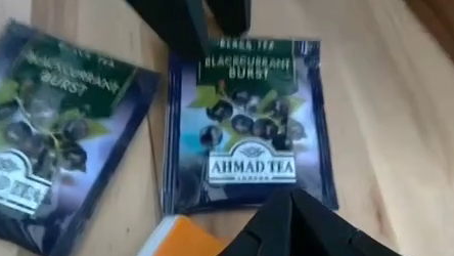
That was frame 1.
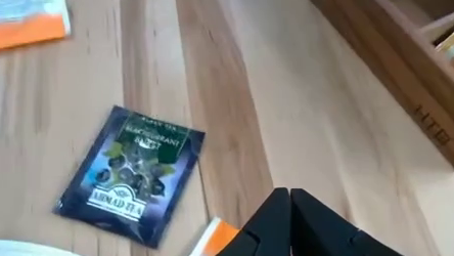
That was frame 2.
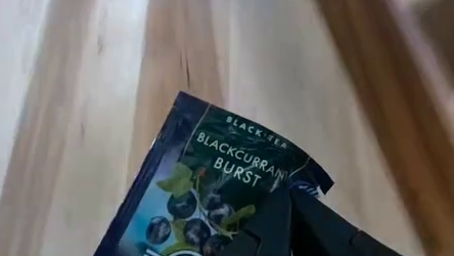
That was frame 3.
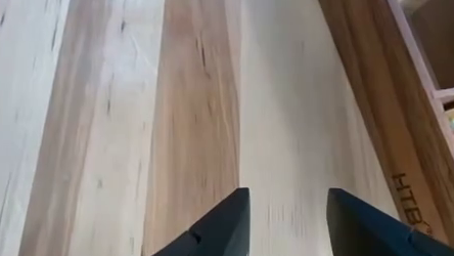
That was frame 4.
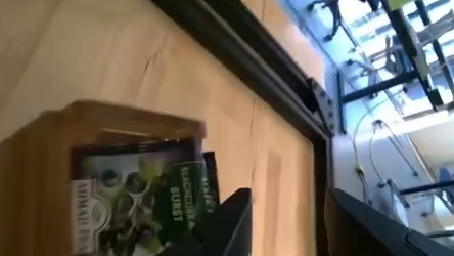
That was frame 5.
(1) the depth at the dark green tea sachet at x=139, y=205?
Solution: About 13.8 cm from the camera.
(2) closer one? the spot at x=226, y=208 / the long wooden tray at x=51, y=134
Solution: The spot at x=226, y=208, I think.
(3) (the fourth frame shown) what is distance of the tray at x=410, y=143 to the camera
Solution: Somewhere near 17.3 cm.
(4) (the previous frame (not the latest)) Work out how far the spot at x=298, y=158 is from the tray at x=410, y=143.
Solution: Best guess: 6.3 cm.
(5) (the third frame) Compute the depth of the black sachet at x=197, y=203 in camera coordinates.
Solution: I'd say 10.9 cm.
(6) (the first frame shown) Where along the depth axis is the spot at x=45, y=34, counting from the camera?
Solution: About 14.5 cm from the camera.
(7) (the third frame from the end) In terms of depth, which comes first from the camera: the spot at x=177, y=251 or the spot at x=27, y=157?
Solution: It's the spot at x=177, y=251.
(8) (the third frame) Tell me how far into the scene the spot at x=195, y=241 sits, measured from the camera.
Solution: Close to 10.5 cm.
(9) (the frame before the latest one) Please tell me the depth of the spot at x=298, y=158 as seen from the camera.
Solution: The depth is 18.0 cm.
